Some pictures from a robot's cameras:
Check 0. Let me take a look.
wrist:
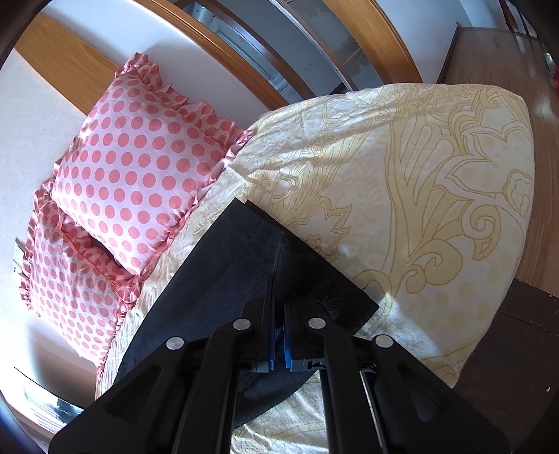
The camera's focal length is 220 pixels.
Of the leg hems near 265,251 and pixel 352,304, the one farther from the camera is the leg hems near 265,251.
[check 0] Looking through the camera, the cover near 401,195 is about 114mm away.
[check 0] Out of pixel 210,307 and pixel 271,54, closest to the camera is pixel 210,307.
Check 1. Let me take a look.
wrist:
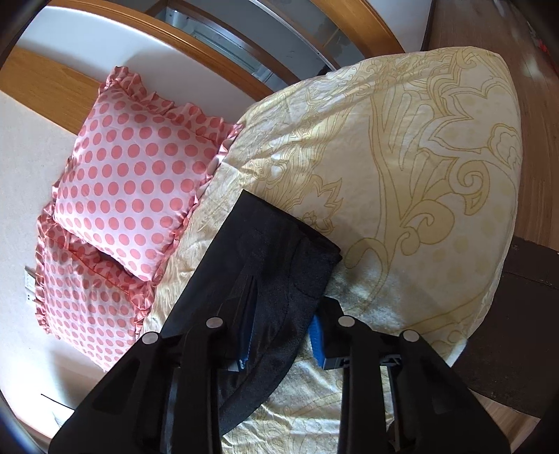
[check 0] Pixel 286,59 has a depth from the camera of 1792mm.
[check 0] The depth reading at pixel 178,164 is 371mm.
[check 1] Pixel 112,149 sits 323mm from the camera.
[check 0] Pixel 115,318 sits 412mm from the camera.
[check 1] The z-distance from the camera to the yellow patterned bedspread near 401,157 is 109mm.
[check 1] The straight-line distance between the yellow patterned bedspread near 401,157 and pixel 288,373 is 145mm.
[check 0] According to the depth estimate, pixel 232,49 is 469mm from the camera.
